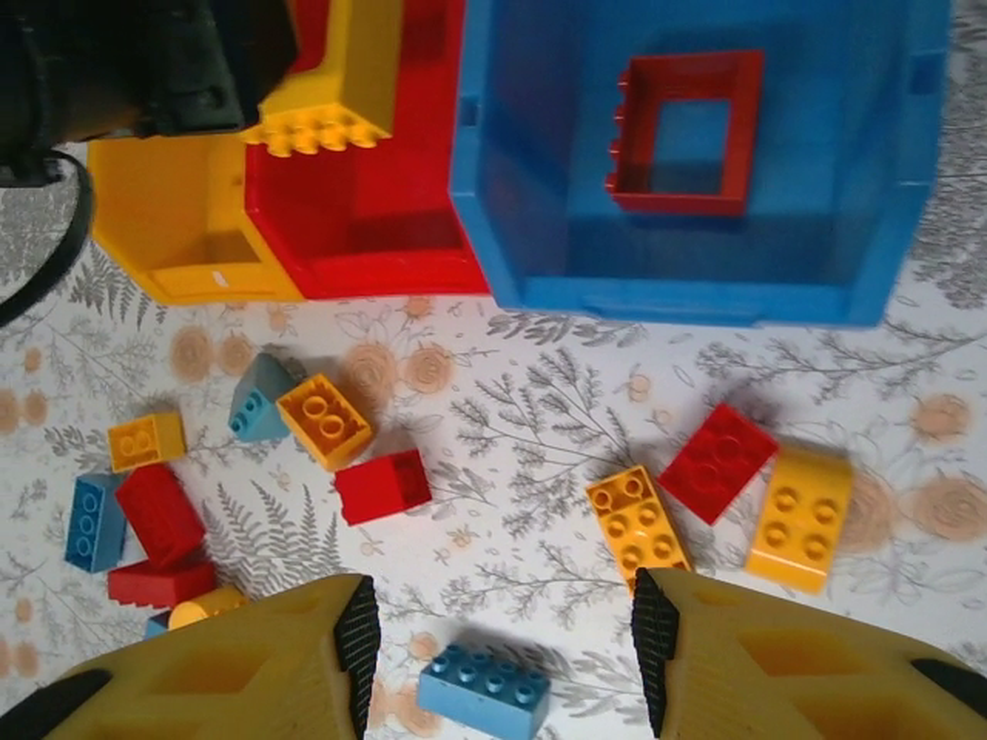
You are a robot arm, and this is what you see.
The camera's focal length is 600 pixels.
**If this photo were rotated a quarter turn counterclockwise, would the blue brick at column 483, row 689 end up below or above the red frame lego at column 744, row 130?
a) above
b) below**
b

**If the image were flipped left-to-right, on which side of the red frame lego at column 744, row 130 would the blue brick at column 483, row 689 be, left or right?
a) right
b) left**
a

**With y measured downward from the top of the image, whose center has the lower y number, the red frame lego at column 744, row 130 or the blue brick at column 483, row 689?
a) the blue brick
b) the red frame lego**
b

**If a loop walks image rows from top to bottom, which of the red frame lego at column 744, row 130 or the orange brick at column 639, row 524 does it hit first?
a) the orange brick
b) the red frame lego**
b

